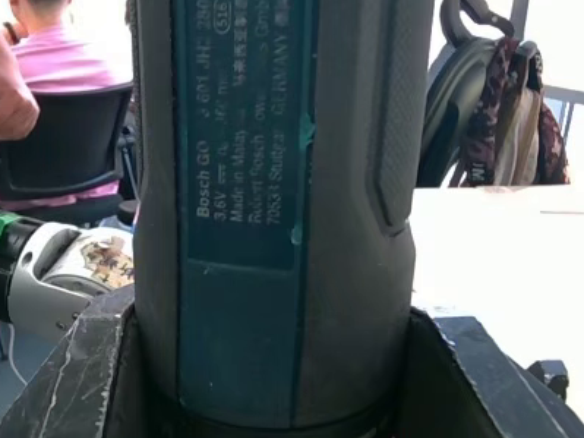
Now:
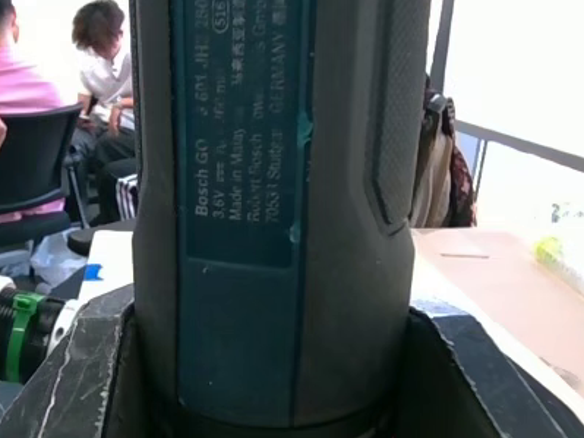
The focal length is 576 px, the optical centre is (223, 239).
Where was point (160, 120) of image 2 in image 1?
on the gripper
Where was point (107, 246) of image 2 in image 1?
hidden
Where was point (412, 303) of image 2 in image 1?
on the gripper
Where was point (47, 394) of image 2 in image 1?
on the gripper
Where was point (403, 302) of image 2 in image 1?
on the gripper
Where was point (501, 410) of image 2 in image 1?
on the gripper
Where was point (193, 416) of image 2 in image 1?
on the gripper
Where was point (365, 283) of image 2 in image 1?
on the gripper
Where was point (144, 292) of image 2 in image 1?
on the gripper
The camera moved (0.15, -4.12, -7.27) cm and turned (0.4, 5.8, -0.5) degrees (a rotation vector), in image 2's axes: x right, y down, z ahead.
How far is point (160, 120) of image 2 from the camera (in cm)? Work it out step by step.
In image 1: it moves with the camera, so can't triangulate
Depth ≈ 6.5 cm
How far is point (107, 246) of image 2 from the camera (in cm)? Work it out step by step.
In image 1: hidden, so can't triangulate
Depth ≈ 76.0 cm
